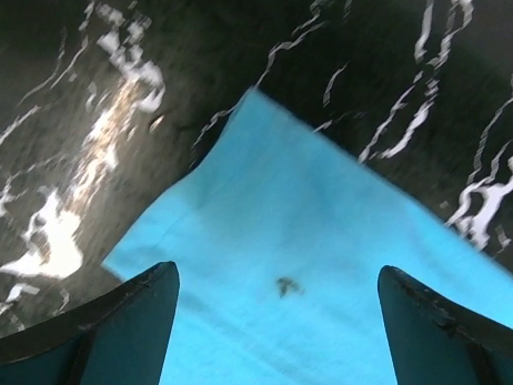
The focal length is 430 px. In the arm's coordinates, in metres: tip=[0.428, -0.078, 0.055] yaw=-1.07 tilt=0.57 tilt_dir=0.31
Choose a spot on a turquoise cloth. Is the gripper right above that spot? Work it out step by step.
Turquoise cloth: at (280, 232)
Spot straight below the gripper: (267, 236)
Error right in the image: about 0.006 m
Error up in the image: about 0.001 m
Image right, in the arm's axes = (cos(yaw), sin(yaw)) = (cos(-1.07), sin(-1.07)) = (0.480, -0.877)
Image up, in the arm's axes = (-sin(yaw), cos(yaw)) = (0.877, 0.480)
Move = error right * image right + error up * image up = 0.006 * (0.480, -0.877) + 0.001 * (0.877, 0.480) = (0.004, -0.005) m
Target = tip + move = (0.428, -0.078) + (0.004, -0.005) = (0.432, -0.083) m
Length of the move = sqrt(0.004^2 + (-0.005)^2) = 0.006 m
Lined up (within 0.02 m)? 0.006 < 0.02, so yes
